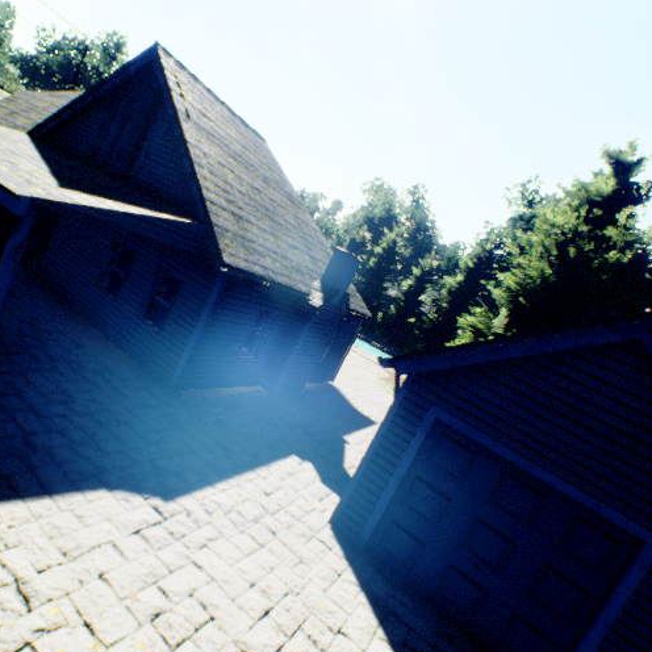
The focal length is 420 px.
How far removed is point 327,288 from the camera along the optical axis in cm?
1368

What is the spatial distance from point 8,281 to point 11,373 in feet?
6.40

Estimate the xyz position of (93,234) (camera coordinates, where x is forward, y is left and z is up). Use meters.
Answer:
(11.87, 6.93, 2.73)

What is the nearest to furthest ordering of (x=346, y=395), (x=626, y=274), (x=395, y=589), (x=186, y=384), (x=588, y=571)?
(x=588, y=571)
(x=395, y=589)
(x=186, y=384)
(x=346, y=395)
(x=626, y=274)

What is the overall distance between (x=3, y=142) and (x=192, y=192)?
4.97 meters

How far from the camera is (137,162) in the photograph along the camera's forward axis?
37.4ft

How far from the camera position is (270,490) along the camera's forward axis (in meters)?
8.23

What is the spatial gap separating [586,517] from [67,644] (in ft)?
22.8

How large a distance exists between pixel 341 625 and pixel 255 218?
31.4 ft

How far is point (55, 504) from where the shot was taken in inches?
208

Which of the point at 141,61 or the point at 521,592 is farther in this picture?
the point at 141,61

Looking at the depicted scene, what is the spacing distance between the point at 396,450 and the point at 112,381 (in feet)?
20.5

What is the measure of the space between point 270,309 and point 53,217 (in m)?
10.1

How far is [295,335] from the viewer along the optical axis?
13.5 meters

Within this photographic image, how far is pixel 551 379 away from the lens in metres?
7.04

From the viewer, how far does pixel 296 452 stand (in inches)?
411

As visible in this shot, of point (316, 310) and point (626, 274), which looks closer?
point (316, 310)

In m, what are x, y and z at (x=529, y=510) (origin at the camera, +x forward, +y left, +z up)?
(7.05, -3.16, -2.90)

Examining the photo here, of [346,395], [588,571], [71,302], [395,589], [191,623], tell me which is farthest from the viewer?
[346,395]

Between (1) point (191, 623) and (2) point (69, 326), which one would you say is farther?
(2) point (69, 326)

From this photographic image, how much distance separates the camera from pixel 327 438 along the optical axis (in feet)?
40.9

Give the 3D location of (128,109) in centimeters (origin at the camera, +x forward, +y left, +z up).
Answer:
(1178, 588, 641)

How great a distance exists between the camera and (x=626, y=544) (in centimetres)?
655
